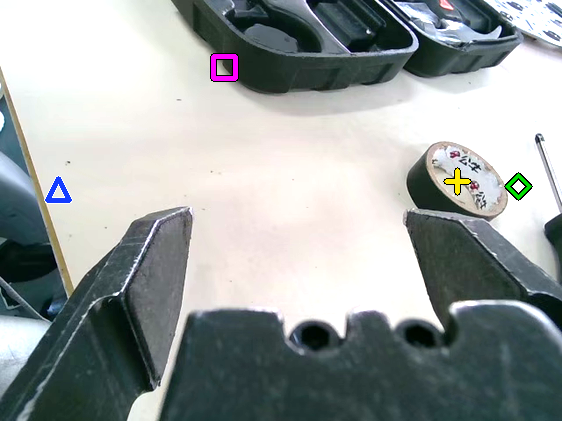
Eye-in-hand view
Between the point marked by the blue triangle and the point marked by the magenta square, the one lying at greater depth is the point marked by the magenta square.
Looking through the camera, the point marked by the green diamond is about 0.24 metres away.
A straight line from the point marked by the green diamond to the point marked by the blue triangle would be 0.28 metres long.
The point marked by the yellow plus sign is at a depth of 0.22 metres.
